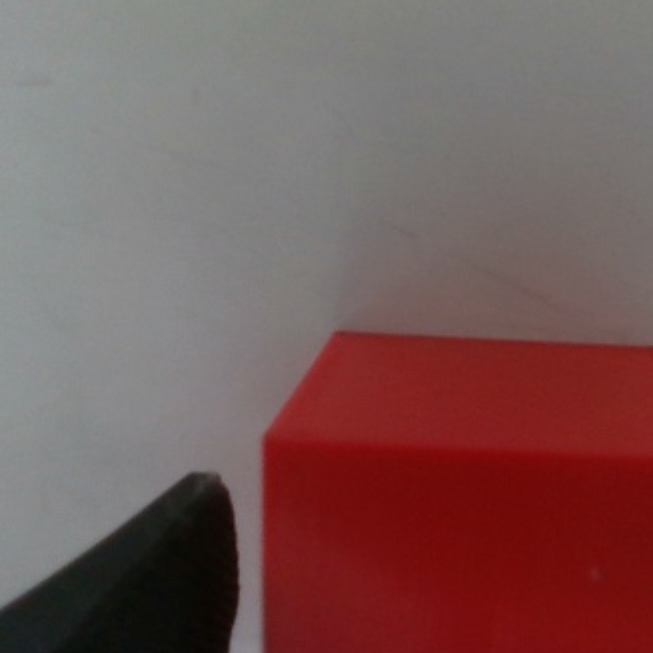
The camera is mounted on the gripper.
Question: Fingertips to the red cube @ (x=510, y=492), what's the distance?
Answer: 23 millimetres from the fingertips.

